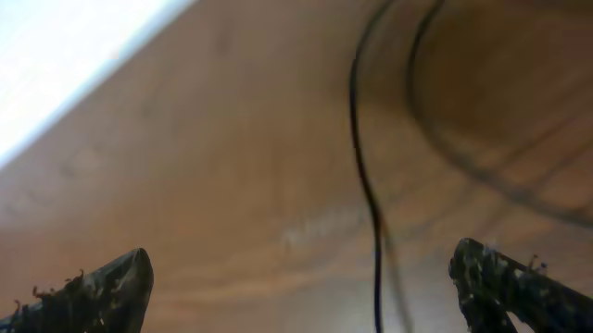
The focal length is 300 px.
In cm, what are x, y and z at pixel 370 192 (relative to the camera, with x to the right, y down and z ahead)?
(5.6, 2.0, 22.2)

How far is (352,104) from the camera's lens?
0.235m

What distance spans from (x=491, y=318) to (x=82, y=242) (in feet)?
1.495

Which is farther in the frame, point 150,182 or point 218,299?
point 150,182

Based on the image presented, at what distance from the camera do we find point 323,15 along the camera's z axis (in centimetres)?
25.4

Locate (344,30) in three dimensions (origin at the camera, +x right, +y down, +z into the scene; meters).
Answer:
(0.041, -0.109, 0.244)

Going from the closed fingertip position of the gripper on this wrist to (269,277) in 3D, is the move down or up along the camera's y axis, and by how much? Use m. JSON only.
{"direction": "down", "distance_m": 0.061}

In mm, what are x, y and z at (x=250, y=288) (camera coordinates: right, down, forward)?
(-38, 108, 263)

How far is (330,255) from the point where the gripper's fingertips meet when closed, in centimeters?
14.3

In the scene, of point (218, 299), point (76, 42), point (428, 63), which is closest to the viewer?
point (428, 63)

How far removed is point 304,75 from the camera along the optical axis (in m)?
0.258

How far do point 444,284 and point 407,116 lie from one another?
0.379ft

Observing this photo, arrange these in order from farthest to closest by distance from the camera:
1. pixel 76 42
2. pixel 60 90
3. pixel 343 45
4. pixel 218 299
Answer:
pixel 60 90 → pixel 76 42 → pixel 218 299 → pixel 343 45

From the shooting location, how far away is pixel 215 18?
31.6cm

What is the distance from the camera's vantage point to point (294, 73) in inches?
10.33

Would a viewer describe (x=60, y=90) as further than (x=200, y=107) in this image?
Yes

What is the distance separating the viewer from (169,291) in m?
0.308

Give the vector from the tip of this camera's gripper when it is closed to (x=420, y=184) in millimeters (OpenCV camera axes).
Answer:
(87, -22, 111)

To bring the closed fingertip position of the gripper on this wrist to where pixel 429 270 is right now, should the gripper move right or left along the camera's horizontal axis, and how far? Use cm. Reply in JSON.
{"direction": "right", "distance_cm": 9.0}

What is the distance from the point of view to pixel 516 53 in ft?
0.615

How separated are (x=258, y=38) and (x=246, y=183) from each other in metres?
0.138

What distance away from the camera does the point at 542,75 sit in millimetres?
180

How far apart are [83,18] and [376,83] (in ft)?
1.126

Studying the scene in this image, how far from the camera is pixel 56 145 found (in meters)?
0.450

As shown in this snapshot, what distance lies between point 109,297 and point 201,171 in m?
0.235

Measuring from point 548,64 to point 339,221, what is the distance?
166mm
